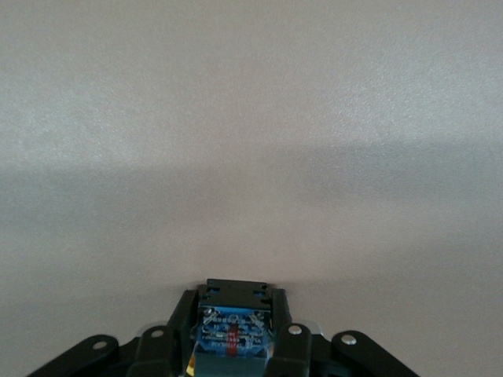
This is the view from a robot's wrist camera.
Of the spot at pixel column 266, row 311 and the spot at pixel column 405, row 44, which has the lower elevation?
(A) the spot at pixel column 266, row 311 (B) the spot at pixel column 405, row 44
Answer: (B)
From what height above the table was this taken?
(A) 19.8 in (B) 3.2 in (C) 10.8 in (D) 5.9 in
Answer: (D)
